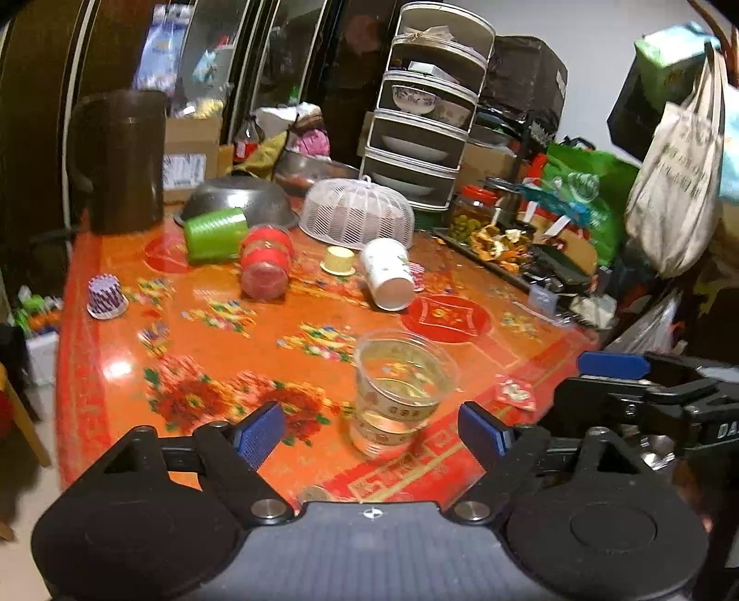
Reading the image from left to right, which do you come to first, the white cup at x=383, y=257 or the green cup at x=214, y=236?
The green cup.
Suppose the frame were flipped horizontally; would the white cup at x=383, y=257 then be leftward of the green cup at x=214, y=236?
Yes.
